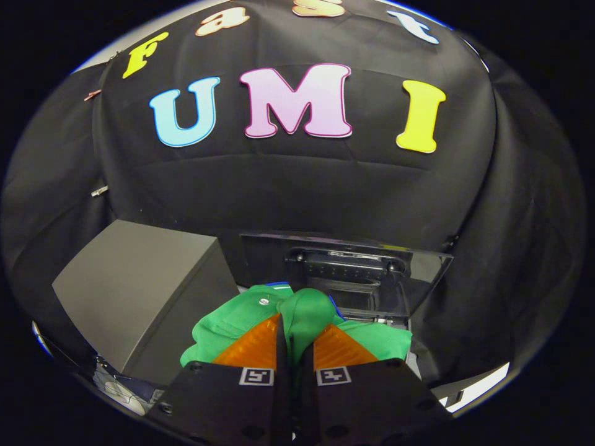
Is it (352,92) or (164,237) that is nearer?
(164,237)

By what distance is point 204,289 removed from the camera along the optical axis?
1.021ft

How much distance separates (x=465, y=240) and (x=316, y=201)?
2.507 ft

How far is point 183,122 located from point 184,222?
1.961 feet

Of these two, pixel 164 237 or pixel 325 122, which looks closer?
pixel 164 237

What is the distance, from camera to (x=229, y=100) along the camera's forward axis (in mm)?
565

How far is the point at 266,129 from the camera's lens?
2.102ft

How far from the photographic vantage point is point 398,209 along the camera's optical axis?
758 mm

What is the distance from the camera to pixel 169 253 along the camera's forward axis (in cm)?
30.7

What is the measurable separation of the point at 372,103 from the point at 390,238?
2.182ft

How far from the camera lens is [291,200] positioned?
81.8cm

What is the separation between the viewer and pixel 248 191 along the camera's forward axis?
81.4 cm

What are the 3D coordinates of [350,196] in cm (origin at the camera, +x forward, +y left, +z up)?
(76.8, -21.0, 12.0)

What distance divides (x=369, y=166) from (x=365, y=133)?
5.62 inches

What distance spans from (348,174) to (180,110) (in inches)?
29.85

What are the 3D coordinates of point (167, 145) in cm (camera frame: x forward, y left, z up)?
(67.9, 57.5, 39.9)

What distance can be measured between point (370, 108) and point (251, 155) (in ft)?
1.580

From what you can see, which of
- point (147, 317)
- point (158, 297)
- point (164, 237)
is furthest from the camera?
point (164, 237)

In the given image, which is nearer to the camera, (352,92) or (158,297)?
(158,297)

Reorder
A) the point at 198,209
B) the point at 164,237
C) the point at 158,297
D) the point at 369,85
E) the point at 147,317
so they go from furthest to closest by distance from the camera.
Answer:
the point at 198,209 > the point at 369,85 > the point at 164,237 > the point at 158,297 > the point at 147,317

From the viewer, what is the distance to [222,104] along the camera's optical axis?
0.576 metres

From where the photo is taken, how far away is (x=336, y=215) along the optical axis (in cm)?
83.1

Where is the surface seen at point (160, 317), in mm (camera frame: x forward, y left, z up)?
(197, 191, -150)
